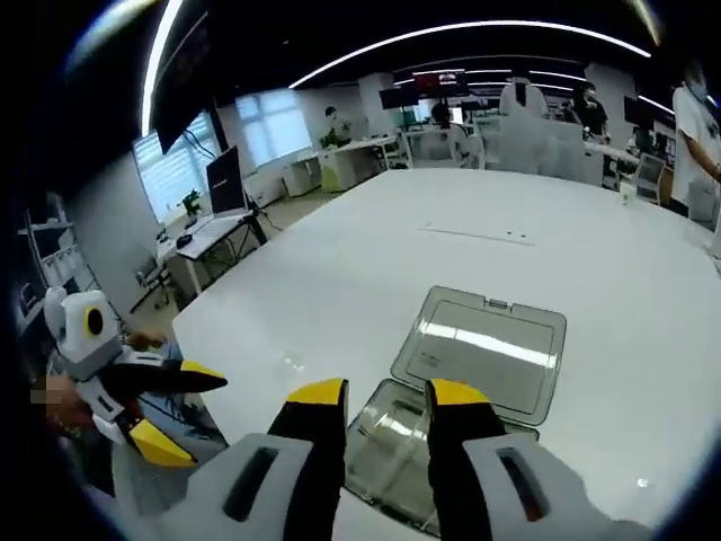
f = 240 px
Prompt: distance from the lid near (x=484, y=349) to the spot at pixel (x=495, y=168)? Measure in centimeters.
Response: 177.6 cm

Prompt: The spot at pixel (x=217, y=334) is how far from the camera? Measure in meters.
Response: 0.401 m

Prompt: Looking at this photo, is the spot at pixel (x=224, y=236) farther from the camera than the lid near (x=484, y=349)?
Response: yes

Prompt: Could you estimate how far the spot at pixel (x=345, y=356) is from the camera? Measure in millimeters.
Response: 311 mm

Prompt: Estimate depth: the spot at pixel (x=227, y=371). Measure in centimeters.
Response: 31.8 cm

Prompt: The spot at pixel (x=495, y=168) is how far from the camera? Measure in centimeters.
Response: 153.4 cm

